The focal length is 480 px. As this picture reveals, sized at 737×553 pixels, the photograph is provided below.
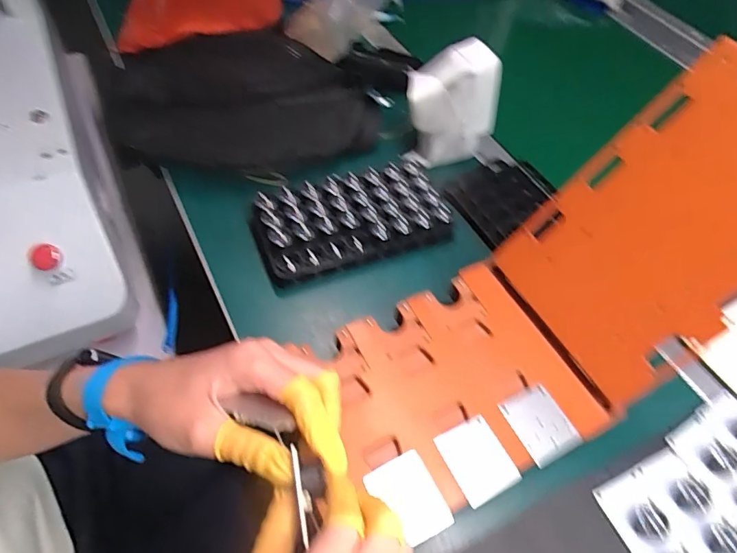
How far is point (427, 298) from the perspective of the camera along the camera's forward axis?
0.42 metres

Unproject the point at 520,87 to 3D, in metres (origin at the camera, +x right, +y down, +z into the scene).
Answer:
(0.340, -0.423, 1.070)

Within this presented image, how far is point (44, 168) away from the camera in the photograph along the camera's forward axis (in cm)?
53.8

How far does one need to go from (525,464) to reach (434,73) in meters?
0.39

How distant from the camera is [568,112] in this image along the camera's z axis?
108.6 cm

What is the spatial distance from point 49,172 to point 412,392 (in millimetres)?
470

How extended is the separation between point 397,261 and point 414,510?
0.768 feet

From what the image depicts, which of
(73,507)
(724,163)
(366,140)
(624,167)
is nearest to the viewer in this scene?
(724,163)

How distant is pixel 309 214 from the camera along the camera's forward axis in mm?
468

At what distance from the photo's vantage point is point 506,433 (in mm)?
364

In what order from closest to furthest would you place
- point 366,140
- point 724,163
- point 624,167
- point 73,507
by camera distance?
point 724,163 < point 624,167 < point 73,507 < point 366,140

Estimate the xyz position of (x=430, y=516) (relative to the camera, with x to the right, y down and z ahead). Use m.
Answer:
(0.042, 0.162, 0.323)

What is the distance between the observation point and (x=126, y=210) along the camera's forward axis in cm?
77.5

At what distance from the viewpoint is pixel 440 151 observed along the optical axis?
1.846ft

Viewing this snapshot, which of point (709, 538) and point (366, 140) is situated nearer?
point (709, 538)

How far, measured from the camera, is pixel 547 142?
3.906 feet

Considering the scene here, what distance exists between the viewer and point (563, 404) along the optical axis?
1.241ft

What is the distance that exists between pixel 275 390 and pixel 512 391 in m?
0.20

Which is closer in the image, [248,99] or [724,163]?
[724,163]

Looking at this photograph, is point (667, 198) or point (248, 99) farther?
point (248, 99)

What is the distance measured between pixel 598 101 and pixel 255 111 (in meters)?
0.81

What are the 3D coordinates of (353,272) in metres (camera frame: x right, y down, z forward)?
(-0.014, -0.004, 0.469)

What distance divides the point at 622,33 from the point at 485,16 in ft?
0.80
